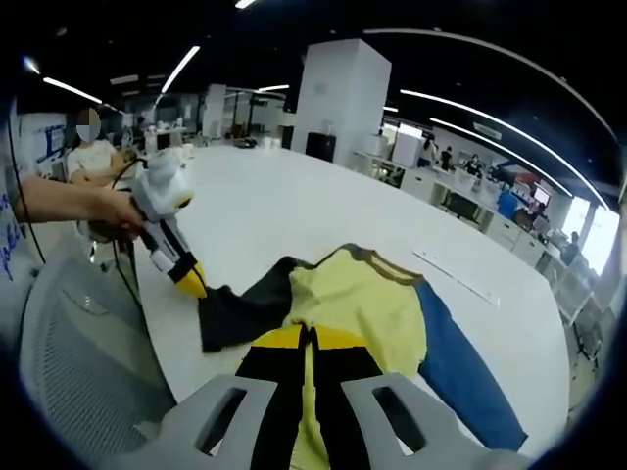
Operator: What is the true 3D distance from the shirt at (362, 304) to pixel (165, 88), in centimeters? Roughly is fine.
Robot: Approximately 650 cm.
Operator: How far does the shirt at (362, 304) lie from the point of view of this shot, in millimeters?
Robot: Approximately 318 mm.
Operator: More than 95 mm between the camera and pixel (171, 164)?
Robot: Yes.
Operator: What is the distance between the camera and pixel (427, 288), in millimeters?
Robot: Approximately 369 mm.
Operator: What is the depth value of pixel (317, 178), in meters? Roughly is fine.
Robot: Approximately 0.94 m.
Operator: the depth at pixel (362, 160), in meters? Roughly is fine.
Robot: Approximately 3.02 m.
